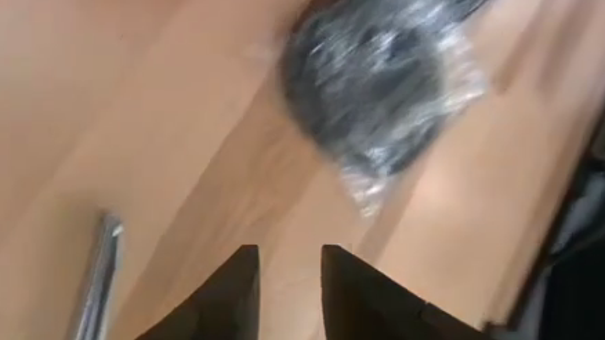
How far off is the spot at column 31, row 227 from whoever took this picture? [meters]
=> Looks like 0.137 meters.
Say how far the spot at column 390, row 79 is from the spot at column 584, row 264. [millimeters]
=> Around 238 millimeters, point to point.
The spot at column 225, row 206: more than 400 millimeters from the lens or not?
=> No.
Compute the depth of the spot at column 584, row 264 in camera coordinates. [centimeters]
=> 34.3 centimeters from the camera.
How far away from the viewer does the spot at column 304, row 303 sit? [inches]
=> Its depth is about 8.2 inches.
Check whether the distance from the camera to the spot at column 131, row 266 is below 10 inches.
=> Yes.
